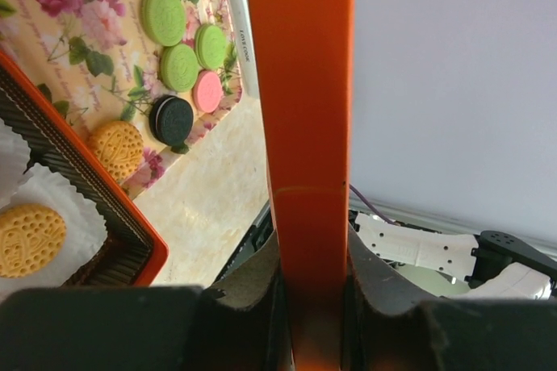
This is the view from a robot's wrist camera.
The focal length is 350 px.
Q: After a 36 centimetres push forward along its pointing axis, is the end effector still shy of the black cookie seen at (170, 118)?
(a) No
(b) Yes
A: a
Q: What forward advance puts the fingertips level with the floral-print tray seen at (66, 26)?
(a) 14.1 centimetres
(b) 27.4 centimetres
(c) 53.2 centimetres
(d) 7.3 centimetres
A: a
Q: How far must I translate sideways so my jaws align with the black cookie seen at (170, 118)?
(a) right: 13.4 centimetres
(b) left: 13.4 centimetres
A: b
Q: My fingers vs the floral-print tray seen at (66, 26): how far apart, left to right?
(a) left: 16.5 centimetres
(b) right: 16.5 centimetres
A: a
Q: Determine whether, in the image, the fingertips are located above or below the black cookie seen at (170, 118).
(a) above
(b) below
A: b
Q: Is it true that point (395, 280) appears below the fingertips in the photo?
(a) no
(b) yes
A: b
